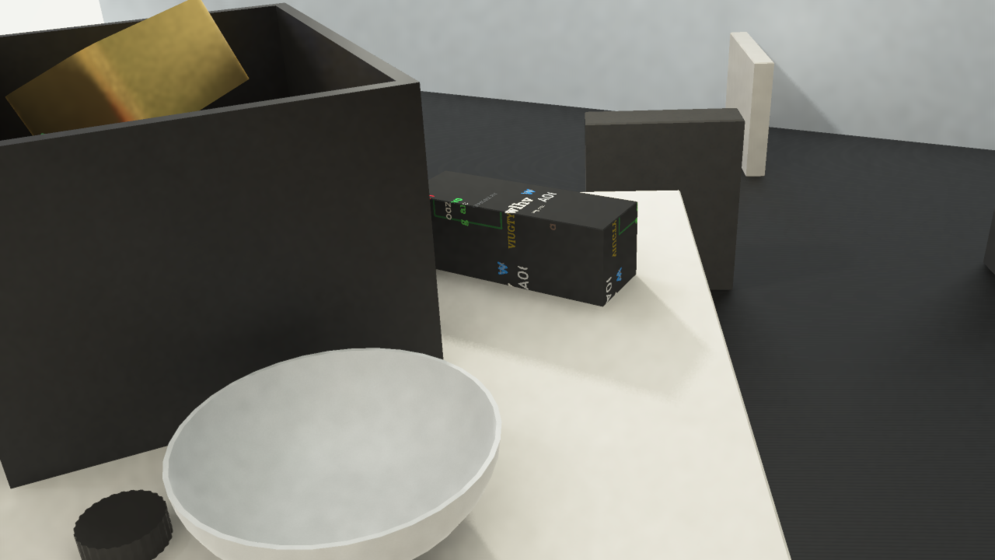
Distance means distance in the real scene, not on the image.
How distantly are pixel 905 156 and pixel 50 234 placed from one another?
348.8 cm

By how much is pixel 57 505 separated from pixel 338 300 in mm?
217

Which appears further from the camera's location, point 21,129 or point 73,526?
point 21,129

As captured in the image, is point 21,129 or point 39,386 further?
point 21,129

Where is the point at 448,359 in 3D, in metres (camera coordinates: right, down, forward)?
(-0.038, 0.062, 0.702)

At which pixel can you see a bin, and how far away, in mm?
(134, 75), 716 mm

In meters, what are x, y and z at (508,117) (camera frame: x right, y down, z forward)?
(0.052, -0.752, 4.209)

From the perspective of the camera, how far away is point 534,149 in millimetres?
3765

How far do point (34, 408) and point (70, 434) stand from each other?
2.9cm

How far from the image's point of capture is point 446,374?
1.902 ft

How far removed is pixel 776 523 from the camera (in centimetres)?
52.1

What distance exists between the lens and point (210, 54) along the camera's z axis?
79.2 cm

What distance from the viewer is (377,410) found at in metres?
0.60

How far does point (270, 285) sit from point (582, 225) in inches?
10.55

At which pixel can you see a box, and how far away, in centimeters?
[533, 236], 77.6 centimeters

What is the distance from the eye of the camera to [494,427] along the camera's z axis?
1.727 ft

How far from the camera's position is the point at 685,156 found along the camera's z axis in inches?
93.80

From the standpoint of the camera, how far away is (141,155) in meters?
0.54
